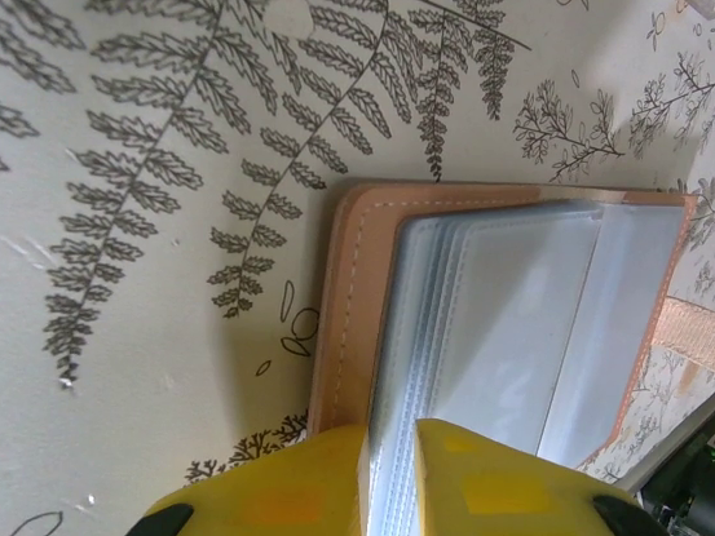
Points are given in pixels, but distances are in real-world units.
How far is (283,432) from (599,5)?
0.378ft

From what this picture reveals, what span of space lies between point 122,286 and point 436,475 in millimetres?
49

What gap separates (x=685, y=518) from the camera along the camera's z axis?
0.372 meters

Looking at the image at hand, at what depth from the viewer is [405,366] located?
9.1 centimetres

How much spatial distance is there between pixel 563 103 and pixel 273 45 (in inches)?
3.04

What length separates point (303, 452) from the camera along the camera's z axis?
0.257ft

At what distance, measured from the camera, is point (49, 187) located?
0.184ft

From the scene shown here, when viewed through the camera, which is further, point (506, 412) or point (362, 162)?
point (506, 412)

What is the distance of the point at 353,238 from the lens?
79mm

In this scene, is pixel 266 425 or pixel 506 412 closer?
pixel 266 425

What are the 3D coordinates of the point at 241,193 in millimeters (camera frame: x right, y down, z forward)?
(-16, -10, 71)

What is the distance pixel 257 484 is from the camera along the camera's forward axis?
72 mm

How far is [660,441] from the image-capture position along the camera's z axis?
12.55 inches

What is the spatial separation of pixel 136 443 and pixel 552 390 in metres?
0.106

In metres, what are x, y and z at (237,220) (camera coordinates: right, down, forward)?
(-0.017, -0.007, 0.072)

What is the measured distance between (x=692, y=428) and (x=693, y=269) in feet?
0.718

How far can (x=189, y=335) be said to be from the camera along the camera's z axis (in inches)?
2.87

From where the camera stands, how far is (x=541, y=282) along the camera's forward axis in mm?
110

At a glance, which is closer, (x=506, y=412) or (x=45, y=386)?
(x=45, y=386)

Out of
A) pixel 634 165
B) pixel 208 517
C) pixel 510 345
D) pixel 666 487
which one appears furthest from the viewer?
pixel 666 487

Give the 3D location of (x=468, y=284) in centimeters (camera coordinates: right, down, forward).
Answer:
(2.1, 0.3, 9.3)

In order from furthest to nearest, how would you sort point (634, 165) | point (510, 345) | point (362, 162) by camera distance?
point (634, 165), point (510, 345), point (362, 162)
